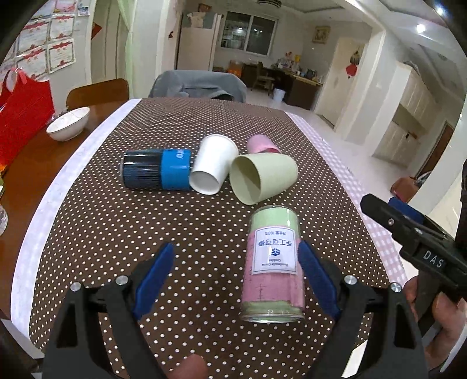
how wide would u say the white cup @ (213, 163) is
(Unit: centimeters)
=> In reality, the white cup @ (213, 163) is 5.8 centimeters wide.
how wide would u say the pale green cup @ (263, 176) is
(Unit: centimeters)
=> In reality, the pale green cup @ (263, 176) is 7.4 centimeters wide.
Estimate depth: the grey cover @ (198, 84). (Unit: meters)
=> The estimated depth of the grey cover @ (198, 84) from the camera is 0.792 meters.
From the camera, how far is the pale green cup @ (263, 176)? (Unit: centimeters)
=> In this image, the depth of the pale green cup @ (263, 176) is roughly 24.6 centimeters.
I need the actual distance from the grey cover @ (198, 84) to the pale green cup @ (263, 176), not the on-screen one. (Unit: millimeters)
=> Straight-line distance, the grey cover @ (198, 84) to the pale green cup @ (263, 176): 807 millimeters.
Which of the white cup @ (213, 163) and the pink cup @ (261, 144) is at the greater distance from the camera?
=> From the camera's viewpoint, the farther of the white cup @ (213, 163) and the pink cup @ (261, 144) is the pink cup.
